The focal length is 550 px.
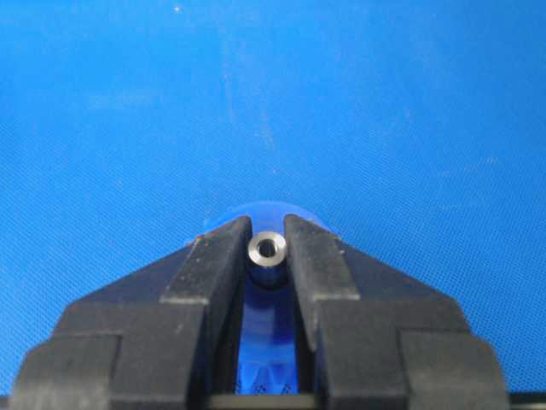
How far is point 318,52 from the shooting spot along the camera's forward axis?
0.274 meters

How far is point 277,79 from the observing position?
0.264 meters

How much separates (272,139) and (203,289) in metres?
0.154

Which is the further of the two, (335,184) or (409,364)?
(335,184)

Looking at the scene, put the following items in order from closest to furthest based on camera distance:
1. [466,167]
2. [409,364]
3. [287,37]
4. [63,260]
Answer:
1. [409,364]
2. [63,260]
3. [466,167]
4. [287,37]

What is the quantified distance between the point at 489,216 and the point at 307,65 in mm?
110

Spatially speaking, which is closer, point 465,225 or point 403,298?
point 403,298

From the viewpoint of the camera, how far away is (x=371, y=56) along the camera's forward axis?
27.5 centimetres

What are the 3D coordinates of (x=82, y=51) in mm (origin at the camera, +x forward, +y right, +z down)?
(267, -90, -78)

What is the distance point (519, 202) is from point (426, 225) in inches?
1.71

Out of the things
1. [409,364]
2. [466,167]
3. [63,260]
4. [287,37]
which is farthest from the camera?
[287,37]

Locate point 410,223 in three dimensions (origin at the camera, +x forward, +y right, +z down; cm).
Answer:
(22.6, 5.8, 0.4)

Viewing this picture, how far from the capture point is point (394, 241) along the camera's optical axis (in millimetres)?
222

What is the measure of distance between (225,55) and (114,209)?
9.8 cm

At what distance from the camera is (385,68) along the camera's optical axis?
0.271 m

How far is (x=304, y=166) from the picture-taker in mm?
238

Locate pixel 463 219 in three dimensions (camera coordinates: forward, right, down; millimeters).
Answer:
(228, 80, 3)

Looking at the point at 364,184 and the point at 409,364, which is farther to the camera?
the point at 364,184

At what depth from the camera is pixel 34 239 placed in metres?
0.214

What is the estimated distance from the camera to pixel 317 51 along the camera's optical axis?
0.901 feet

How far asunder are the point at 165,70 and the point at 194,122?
35 mm

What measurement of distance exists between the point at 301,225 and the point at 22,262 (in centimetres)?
12.1

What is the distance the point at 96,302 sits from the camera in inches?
3.75
